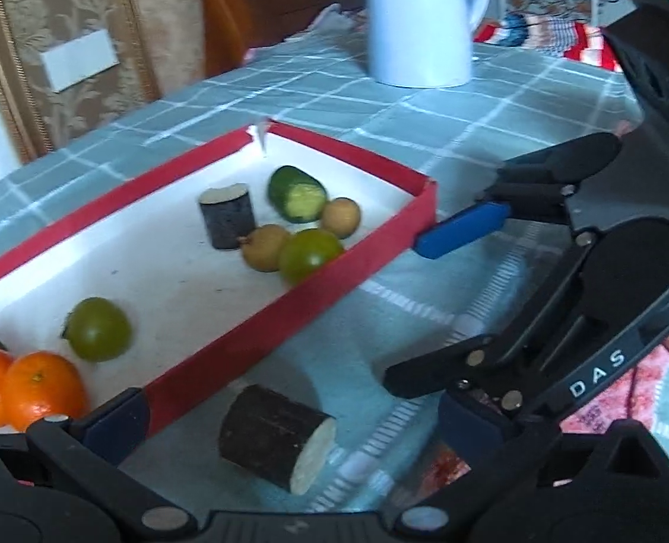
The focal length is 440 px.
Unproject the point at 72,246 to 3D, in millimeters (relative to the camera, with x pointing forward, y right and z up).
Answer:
(281, -190, 20)

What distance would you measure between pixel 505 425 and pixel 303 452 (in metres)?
0.068

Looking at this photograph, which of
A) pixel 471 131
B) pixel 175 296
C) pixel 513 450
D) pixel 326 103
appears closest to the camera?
pixel 513 450

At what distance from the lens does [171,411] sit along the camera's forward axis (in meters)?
0.174

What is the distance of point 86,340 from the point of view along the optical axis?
19.1 cm

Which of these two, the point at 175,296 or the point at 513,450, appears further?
the point at 175,296

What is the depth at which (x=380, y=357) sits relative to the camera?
20.3cm

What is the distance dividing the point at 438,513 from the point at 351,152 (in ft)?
0.903

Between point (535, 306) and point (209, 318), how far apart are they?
16.4 cm

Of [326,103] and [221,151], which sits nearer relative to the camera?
[221,151]

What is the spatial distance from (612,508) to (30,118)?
35.17 inches

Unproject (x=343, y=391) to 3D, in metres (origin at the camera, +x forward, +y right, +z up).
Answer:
(0.190, 0.004, -0.053)

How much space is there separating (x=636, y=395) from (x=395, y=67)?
1.596 feet

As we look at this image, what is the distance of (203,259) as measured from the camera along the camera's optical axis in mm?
274

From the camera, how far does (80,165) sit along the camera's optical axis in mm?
451

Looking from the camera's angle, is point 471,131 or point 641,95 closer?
point 641,95

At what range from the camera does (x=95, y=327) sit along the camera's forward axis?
0.194m

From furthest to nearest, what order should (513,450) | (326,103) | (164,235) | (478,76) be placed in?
(478,76) > (326,103) > (164,235) > (513,450)

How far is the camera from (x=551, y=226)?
27.0 centimetres

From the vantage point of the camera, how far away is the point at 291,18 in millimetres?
1248

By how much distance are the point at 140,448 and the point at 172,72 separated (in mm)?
1089

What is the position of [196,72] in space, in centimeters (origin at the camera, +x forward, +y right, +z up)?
(109.9, -37.2, 56.0)

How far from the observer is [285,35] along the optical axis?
48.16 inches
